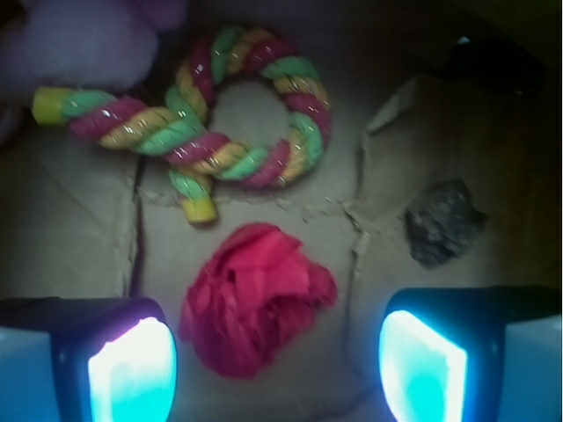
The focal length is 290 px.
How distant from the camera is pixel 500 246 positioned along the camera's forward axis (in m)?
0.134

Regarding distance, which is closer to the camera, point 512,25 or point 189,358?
point 512,25

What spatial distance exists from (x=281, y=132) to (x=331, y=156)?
2.7 centimetres

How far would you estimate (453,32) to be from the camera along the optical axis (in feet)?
0.423

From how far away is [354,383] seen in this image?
14.0cm

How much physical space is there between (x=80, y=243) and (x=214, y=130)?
3.03 inches

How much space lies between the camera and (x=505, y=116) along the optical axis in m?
0.126

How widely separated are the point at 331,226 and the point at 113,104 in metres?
0.104

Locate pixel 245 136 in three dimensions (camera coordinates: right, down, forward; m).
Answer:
(-0.010, -0.036, 0.134)

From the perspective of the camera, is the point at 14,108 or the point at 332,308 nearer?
the point at 14,108

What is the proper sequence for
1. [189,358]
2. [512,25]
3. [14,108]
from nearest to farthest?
[512,25], [14,108], [189,358]

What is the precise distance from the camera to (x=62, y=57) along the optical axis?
84mm

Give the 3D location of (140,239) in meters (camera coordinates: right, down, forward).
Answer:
(-0.057, 0.011, 0.128)

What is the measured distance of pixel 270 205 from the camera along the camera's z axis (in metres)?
0.138

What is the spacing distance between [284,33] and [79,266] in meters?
0.136

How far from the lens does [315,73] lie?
0.406ft

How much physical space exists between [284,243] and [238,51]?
80 millimetres

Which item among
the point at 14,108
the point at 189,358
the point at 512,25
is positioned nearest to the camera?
the point at 512,25

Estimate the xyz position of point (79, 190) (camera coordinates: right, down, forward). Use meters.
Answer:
(-0.082, -0.011, 0.123)

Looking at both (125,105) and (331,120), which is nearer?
(125,105)

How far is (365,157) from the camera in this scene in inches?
5.02

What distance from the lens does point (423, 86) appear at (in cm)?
13.3

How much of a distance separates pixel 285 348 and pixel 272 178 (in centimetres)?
8.1
